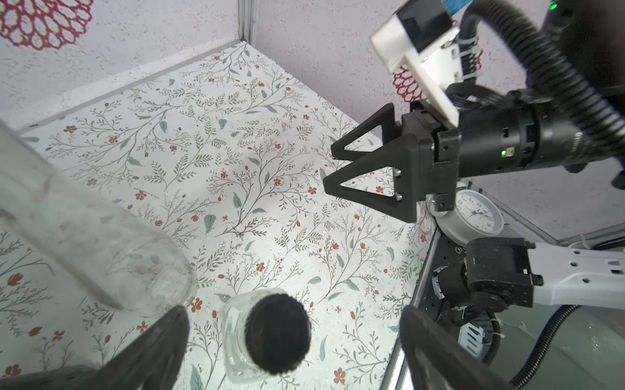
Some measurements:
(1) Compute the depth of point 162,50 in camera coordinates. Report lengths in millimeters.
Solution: 537 mm
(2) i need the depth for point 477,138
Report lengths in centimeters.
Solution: 16.2 cm
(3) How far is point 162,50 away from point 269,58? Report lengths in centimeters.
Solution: 27.5 cm
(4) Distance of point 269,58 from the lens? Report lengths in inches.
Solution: 25.5 in
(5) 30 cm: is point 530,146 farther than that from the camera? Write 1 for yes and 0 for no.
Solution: 0
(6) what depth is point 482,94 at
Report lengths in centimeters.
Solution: 16.8 cm
